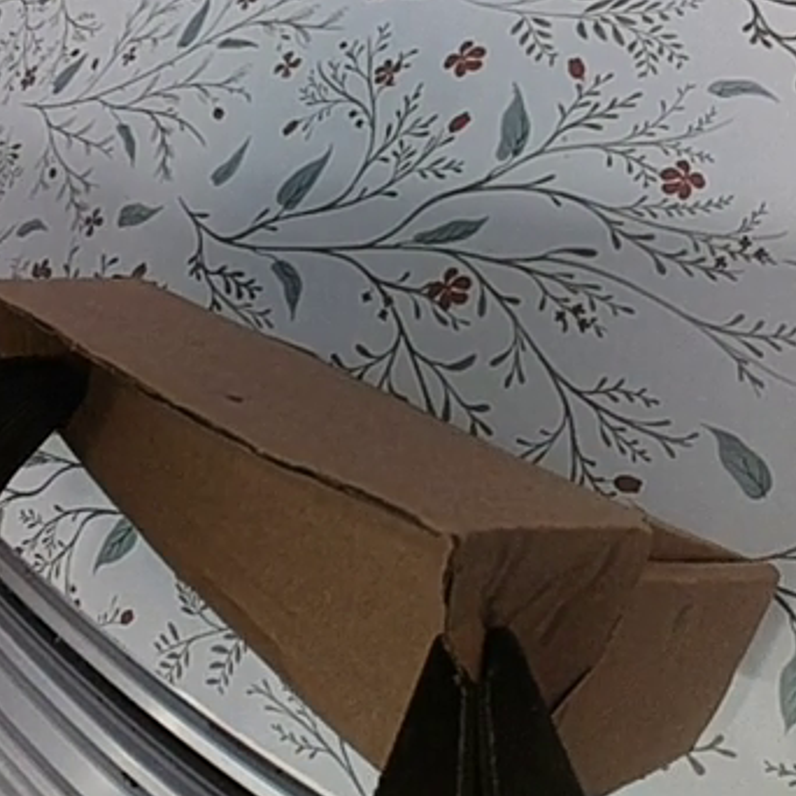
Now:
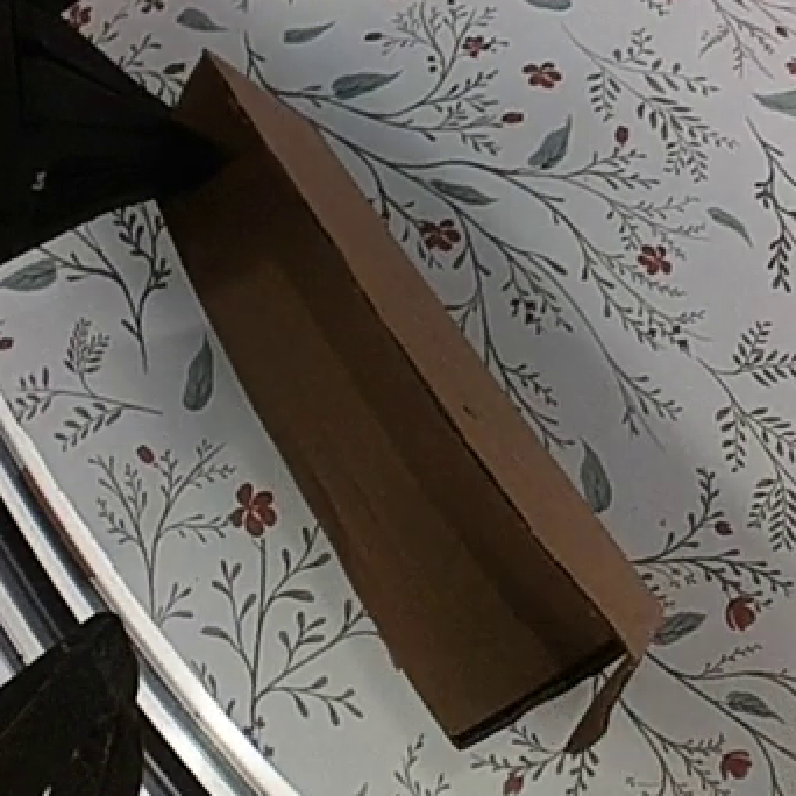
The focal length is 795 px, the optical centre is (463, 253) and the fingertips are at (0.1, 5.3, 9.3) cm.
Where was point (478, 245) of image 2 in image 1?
[492, 277]
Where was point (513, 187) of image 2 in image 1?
[496, 194]
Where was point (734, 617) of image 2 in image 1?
out of view
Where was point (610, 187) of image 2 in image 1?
[594, 131]
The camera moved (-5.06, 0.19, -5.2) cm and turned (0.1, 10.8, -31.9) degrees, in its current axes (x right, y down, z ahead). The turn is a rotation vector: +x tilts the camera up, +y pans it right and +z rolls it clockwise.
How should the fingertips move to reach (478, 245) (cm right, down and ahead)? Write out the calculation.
In image 1: (492, 277)
Lens distortion: small
Without the rotation = (492, 277) rotated by (-0.1, -10.8, 31.9) degrees = (331, 249)
Disparity in x = 331 - 478 = -147 px
Pixels from centre = 331 - 463 = -132 px
Depth = (focal length × move right - pixels from centre × move ahead) / disparity = (795 × (-5.06) - (-132) × (-5.2)) / (-147) = (-4022.7 - 686.4) / (-147) = -4709.1 / (-147) = 32.0 cm
Right of the camera = (x - centre x) × depth / focal length = (478 - 463) × 32.0 / 795 = 0.6 cm
Down from the camera = (y - centre y) × depth / focal length = (245 - 253) × 32.0 / 795 = -0.3 cm
From the fingertips = (right, down, depth) - fingertips = (0.6, -0.3, 32.0) - (0.1, 5.3, 9.3) = (0.5, -5.6, 22.7) cm
If I closed now, would that point be between the fingertips? no
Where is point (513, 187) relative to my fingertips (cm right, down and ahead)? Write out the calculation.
In image 1: (496, 194)
Lens distortion: small
Without the rotation = (496, 194) rotated by (-0.1, -10.8, 31.9) degrees = (379, 181)
Disparity in x = 379 - 513 = -134 px
Pixels from centre = 379 - 463 = -84 px
Depth = (focal length × move right - pixels from centre × move ahead) / disparity = (795 × (-5.06) - (-84) × (-5.2)) / (-134) = (-4022.7 - 436.8) / (-134) = -4459.5 / (-134) = 33.3 cm
Right of the camera = (x - centre x) × depth / focal length = (513 - 463) × 33.3 / 795 = 2.1 cm
Down from the camera = (y - centre y) × depth / focal length = (187 - 253) × 33.3 / 795 = -2.8 cm
From the fingertips = (right, down, depth) - fingertips = (2.1, -2.8, 33.3) - (0.1, 5.3, 9.3) = (2.0, -8.1, 24.0) cm
If I closed now, would that point be between the fingertips? no
